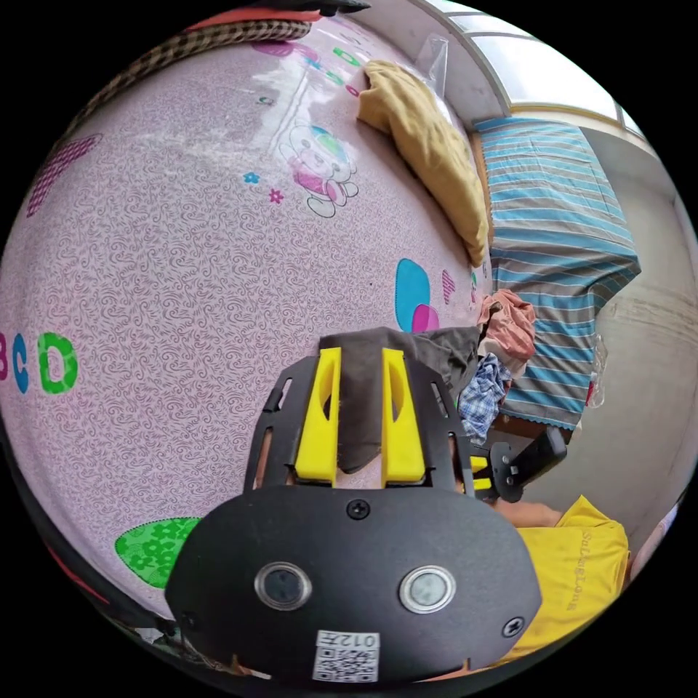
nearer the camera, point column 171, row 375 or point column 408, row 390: point column 408, row 390
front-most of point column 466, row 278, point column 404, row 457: point column 404, row 457
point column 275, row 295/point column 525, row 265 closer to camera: point column 275, row 295
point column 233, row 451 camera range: 6.3 inches
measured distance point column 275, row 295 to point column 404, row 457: 6.6 inches
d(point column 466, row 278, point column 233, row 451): 30.0 inches
